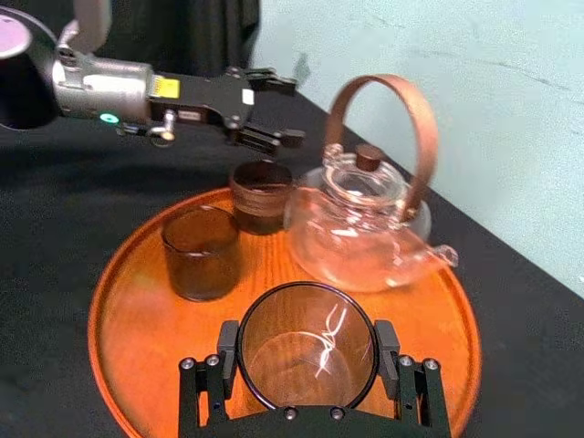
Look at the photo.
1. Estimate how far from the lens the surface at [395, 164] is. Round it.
58 centimetres
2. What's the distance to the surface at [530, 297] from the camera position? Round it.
37 centimetres
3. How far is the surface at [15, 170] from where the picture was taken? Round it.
46 centimetres
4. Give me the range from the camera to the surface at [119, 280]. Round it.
33 centimetres
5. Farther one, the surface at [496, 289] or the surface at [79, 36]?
The surface at [496, 289]
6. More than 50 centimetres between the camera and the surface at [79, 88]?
No
